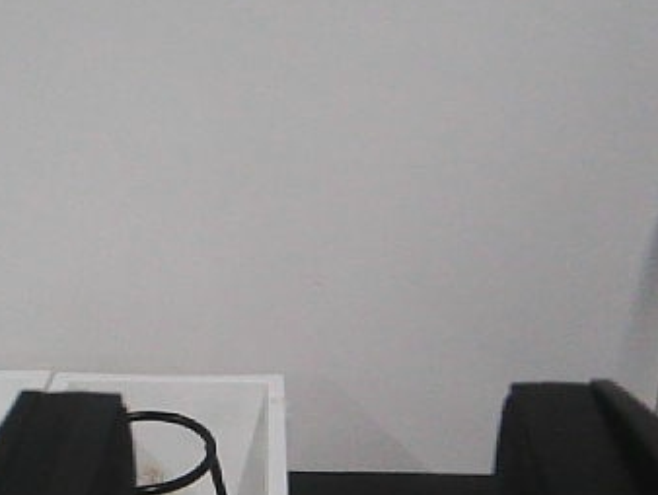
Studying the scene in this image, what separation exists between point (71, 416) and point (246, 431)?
1.879 feet

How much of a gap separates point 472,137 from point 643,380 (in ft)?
0.783

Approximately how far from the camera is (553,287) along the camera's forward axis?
72.1cm

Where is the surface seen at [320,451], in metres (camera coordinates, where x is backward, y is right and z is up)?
(-0.759, -0.007, -0.159)

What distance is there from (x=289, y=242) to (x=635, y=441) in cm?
60.6

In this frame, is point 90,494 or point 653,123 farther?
point 653,123

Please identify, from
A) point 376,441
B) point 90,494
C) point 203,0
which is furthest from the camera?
point 376,441

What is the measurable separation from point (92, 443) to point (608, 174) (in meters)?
0.640

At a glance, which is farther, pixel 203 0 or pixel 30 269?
pixel 30 269

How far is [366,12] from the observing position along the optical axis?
648 mm

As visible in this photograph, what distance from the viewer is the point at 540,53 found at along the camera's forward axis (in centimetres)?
66.4

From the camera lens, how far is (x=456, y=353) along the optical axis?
28.93 inches

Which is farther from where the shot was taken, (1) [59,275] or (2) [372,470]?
(2) [372,470]

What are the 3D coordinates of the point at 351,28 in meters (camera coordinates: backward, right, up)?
(-0.651, 0.015, 0.151)

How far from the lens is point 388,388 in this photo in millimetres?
742

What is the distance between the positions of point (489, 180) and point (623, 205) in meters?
0.101

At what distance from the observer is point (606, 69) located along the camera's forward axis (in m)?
0.670

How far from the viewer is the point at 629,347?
0.740m

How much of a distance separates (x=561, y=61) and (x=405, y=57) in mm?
109

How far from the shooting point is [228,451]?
26.24 inches

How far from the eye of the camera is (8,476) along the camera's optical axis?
3.67 inches

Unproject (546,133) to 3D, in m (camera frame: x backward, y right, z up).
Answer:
(-0.682, 0.155, 0.081)

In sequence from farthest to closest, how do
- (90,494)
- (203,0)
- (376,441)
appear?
(376,441) → (203,0) → (90,494)
